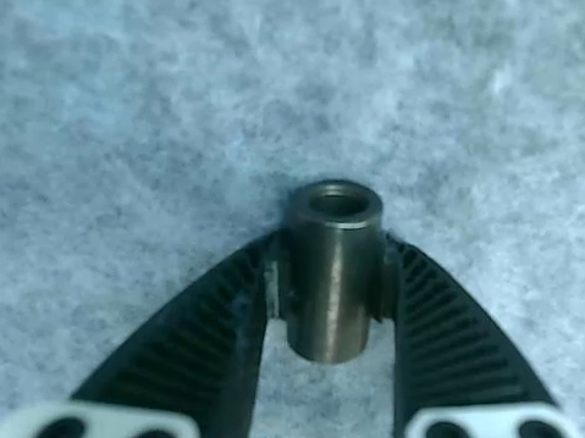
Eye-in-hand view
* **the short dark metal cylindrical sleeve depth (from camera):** 0.105 metres.
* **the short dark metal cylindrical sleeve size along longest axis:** 0.038 metres.
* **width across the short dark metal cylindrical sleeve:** 0.017 metres.
